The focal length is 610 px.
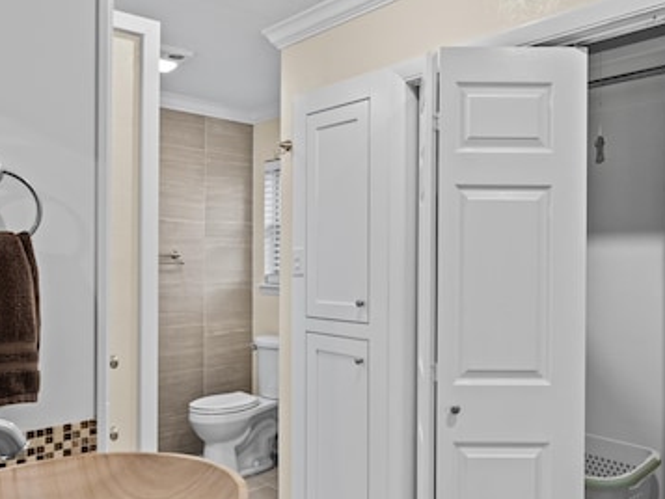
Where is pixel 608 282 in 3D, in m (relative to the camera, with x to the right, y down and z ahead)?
(1.21, 0.14, 2.56)

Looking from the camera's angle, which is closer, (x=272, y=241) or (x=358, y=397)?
(x=358, y=397)

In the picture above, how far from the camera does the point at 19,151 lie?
3.95ft

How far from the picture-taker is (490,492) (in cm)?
190

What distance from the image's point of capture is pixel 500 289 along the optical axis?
1.89 meters

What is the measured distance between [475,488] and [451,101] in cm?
124

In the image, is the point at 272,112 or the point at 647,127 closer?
the point at 647,127

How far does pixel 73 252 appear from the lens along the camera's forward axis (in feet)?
4.14

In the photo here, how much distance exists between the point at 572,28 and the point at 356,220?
1085mm

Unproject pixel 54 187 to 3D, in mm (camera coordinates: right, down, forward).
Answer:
(-531, -121, 1241)

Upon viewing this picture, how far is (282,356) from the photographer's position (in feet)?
10.1

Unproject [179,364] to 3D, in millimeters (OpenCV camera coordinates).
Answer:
(-1011, 771, 4234)

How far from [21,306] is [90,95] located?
0.44m

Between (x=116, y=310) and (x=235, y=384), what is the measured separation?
253 cm

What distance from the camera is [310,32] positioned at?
2.91m

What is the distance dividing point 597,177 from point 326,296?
1309 mm

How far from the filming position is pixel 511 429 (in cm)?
188

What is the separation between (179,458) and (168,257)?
3.27 metres

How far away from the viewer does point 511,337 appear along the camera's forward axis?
1.88m

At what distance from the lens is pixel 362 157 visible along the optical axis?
249 centimetres

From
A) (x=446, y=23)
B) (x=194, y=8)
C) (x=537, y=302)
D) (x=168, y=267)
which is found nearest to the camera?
(x=537, y=302)

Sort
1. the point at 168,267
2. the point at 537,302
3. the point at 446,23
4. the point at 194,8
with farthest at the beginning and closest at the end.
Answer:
the point at 168,267
the point at 194,8
the point at 446,23
the point at 537,302

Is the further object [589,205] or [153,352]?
[589,205]
